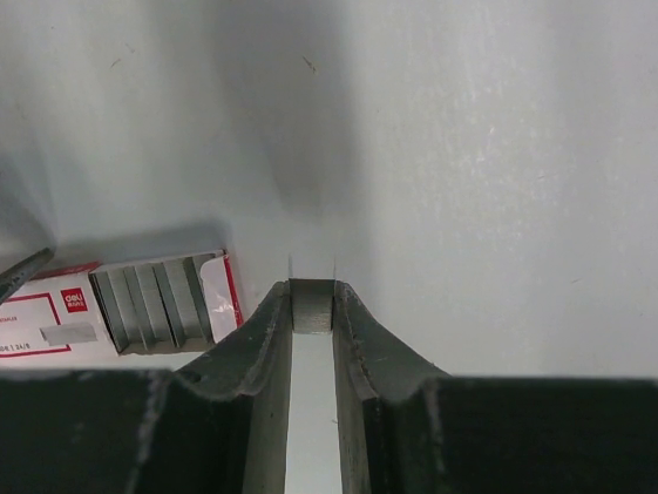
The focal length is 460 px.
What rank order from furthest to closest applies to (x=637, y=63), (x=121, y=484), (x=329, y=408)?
(x=329, y=408) → (x=637, y=63) → (x=121, y=484)

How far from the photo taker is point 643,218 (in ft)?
0.501

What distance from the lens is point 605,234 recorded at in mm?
156

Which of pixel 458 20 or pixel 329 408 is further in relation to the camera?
pixel 329 408

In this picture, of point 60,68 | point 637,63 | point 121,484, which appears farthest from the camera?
point 60,68

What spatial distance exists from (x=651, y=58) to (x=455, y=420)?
15.5cm

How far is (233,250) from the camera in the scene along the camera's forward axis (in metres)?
0.176

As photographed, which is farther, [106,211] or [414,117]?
[106,211]

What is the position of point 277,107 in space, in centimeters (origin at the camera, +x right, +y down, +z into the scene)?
(-1.8, -4.8, 15.8)

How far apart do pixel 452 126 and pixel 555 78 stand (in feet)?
0.111

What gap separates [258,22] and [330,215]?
0.228 feet

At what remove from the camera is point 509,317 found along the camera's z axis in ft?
0.554

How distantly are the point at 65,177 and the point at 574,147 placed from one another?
187 millimetres

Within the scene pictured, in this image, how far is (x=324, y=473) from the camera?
0.205 meters

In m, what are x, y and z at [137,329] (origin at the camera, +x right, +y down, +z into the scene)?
(-0.079, 0.034, 0.188)

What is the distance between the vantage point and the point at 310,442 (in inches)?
7.91

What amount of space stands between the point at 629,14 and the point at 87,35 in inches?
6.99

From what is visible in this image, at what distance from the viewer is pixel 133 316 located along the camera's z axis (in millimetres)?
186

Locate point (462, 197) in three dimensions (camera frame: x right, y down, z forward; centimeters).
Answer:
(4.6, -1.7, 15.9)

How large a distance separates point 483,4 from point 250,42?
75mm

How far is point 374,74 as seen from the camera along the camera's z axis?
0.494 feet

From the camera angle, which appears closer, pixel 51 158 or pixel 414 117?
pixel 414 117

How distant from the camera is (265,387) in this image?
71mm
